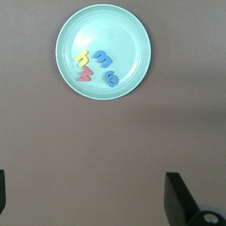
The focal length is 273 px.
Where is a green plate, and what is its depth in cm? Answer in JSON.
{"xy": [107, 27], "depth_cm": 58.3}
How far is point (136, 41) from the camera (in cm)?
57.9
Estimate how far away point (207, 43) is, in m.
0.584
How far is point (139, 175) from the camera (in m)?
0.628
